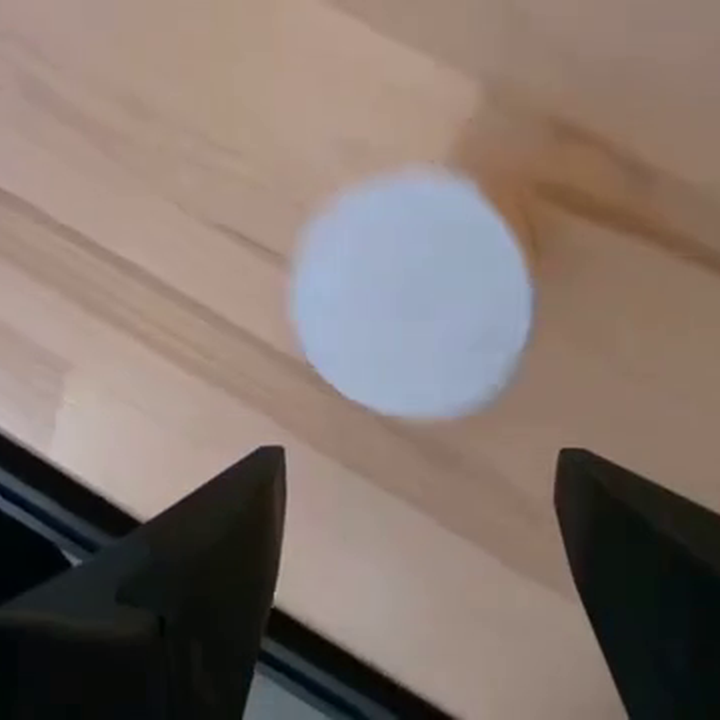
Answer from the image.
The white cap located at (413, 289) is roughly 4.4 cm across.
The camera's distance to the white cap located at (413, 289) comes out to 11.5 cm.
